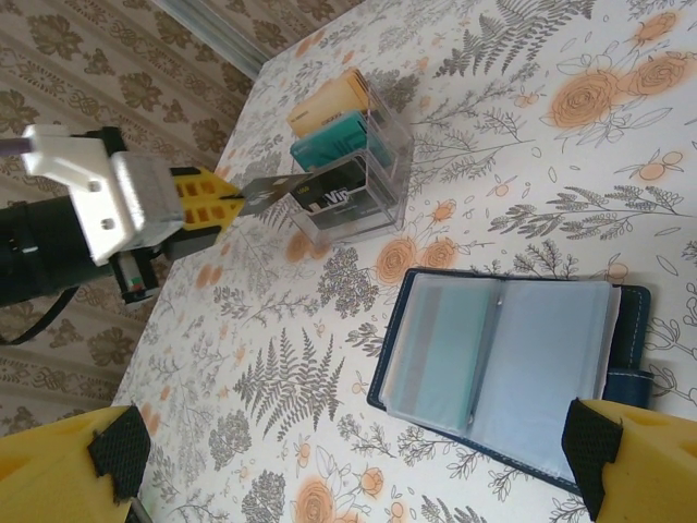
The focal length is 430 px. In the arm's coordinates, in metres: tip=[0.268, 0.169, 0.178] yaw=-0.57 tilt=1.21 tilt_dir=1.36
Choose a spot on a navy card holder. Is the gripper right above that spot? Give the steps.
Navy card holder: at (634, 351)
Going straight down, the gripper lands at: (603, 491)
Offset right in the image ≈ 0.035 m
Offset up in the image ≈ 0.053 m
Image right, in the arm's axes = (cos(yaw), sin(yaw)) = (cos(-0.57), sin(-0.57)) = (0.842, -0.540)
Image up, in the arm's axes = (-sin(yaw), cos(yaw)) = (0.540, 0.842)
Move = offset right × image right + offset up × image up = 0.035 × (0.842, -0.540) + 0.053 × (0.540, 0.842) = (0.058, 0.026) m
Goal = tip + move = (0.268, 0.169) + (0.058, 0.026) = (0.326, 0.195) m
Distance to move = √(0.058² + 0.026²) = 0.064 m
Lined up (within 0.02 m)? 0.064 ≥ 0.02, so no
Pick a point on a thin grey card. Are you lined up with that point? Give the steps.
Thin grey card: at (272, 190)
Going straight down, the gripper lands at: (603, 491)
Offset right in the image ≈ -0.150 m
Offset up in the image ≈ 0.227 m
Image right, in the arm's axes = (cos(yaw), sin(yaw)) = (cos(-0.57), sin(-0.57)) = (0.842, -0.540)
Image up, in the arm's axes = (-sin(yaw), cos(yaw)) = (0.540, 0.842)
Move = offset right × image right + offset up × image up = -0.150 × (0.842, -0.540) + 0.227 × (0.540, 0.842) = (-0.004, 0.272) m
Goal = tip + move = (0.268, 0.169) + (-0.004, 0.272) = (0.264, 0.441) m
Distance to move = √((-0.004)² + 0.272²) = 0.272 m
Lined up (within 0.02 m)? 0.272 ≥ 0.02, so no
